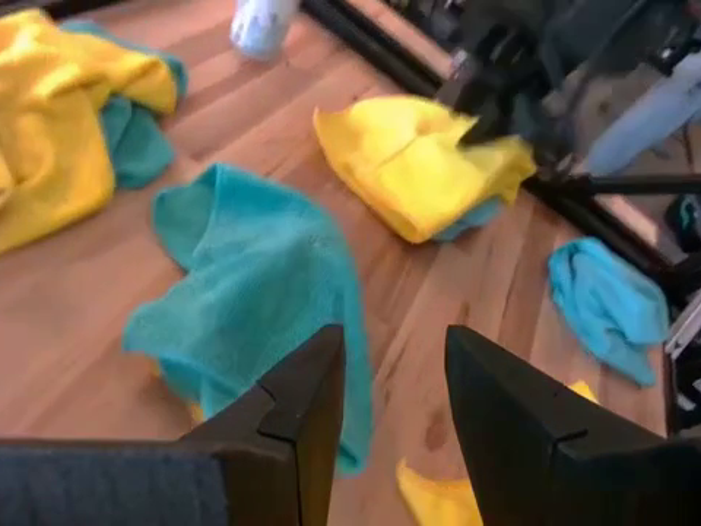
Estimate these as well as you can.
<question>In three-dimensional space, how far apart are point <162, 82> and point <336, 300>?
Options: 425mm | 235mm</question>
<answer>235mm</answer>
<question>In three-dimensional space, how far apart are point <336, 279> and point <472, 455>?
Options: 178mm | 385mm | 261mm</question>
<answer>261mm</answer>
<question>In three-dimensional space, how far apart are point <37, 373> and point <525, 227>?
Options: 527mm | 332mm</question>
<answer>527mm</answer>
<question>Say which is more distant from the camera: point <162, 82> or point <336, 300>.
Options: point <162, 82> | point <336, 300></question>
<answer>point <162, 82></answer>
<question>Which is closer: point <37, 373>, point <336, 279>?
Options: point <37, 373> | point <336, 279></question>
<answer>point <37, 373></answer>
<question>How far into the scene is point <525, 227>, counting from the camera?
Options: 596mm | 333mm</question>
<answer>596mm</answer>
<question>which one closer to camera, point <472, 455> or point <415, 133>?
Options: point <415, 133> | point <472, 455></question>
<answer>point <472, 455></answer>
